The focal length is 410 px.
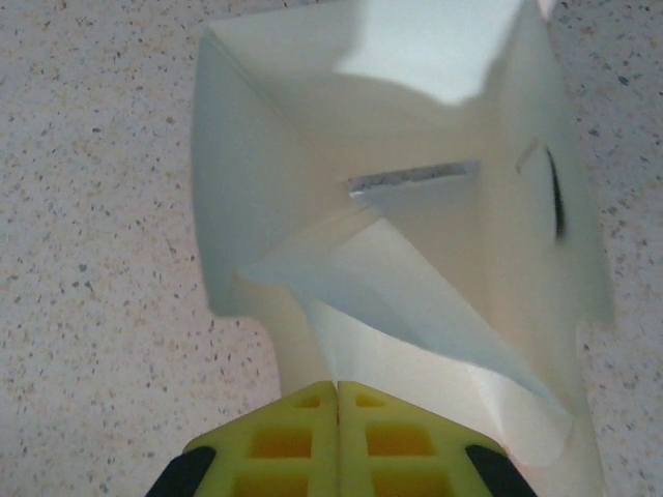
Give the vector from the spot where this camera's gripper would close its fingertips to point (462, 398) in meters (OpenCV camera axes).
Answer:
(0.053, 0.027, 0.078)

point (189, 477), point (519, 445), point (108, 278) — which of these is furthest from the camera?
point (108, 278)

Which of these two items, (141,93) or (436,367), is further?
(141,93)

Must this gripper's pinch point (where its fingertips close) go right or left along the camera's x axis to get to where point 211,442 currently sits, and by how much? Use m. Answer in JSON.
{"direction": "left", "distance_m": 0.021}

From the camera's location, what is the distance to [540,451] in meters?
0.162

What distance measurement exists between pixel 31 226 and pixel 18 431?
0.101 meters

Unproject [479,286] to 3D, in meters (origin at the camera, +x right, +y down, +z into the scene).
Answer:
(0.063, 0.015, 0.175)

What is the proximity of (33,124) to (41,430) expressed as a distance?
0.154 meters

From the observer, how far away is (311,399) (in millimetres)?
81

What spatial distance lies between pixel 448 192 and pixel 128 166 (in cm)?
15.5

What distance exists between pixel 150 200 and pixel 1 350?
107 mm

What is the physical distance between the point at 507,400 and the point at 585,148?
114 mm

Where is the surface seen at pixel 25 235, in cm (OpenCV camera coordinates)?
(-15.7, -0.9, 20.4)

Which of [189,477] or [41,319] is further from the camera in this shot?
[41,319]

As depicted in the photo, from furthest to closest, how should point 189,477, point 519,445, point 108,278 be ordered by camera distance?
point 108,278 → point 519,445 → point 189,477

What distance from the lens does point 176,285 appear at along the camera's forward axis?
19.3 centimetres

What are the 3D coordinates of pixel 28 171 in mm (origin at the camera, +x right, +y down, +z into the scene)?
(-157, -42, 207)

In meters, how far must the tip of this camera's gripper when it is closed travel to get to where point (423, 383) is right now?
0.089

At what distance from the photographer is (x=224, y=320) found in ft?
0.622

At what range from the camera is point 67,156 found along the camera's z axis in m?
0.205

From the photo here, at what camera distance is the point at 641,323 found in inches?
6.65

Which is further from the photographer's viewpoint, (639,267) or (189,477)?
(639,267)

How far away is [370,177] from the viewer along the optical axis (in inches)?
7.16

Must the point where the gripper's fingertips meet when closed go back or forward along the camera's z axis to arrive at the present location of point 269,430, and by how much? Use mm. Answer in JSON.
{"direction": "back", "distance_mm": 22}

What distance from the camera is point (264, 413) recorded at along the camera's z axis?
74 millimetres

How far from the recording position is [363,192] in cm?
18.3

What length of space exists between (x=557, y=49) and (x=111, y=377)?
25.8 centimetres
